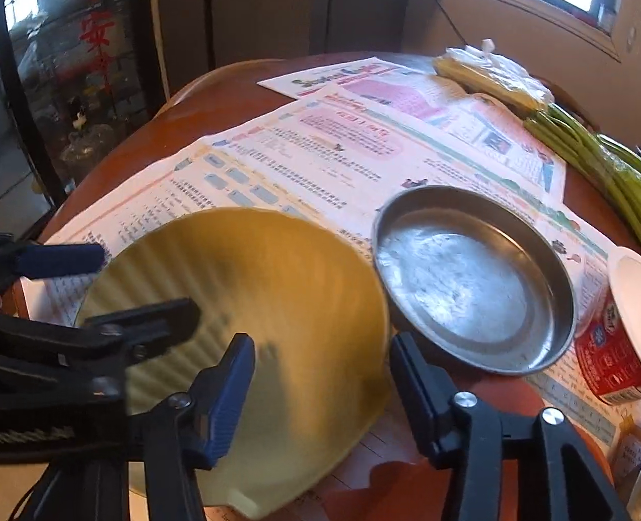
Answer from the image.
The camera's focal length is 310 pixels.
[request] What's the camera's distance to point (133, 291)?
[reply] Estimated at 14 cm.
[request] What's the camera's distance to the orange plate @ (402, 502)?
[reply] Estimated at 8 cm.
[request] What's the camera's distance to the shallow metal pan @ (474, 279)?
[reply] Estimated at 18 cm.
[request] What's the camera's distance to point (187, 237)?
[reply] Estimated at 16 cm.
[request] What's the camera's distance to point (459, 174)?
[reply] Estimated at 25 cm.
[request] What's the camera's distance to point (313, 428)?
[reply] Estimated at 11 cm.
